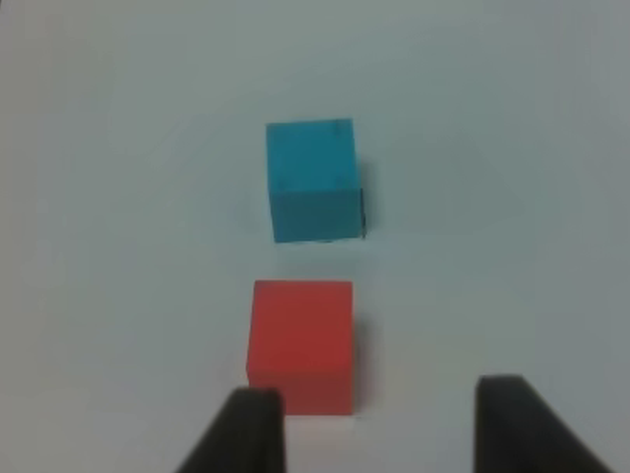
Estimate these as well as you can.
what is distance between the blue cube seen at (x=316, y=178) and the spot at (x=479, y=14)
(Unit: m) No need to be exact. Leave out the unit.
0.18
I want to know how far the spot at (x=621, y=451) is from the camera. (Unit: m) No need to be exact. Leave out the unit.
0.38
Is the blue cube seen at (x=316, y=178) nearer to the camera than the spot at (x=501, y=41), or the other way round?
blue cube seen at (x=316, y=178)
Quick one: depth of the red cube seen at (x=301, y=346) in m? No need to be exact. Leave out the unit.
0.37
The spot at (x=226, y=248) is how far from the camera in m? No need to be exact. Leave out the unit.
0.44
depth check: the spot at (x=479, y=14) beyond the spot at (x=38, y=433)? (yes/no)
yes
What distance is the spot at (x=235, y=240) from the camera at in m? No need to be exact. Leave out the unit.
0.45
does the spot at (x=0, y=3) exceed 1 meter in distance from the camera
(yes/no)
no
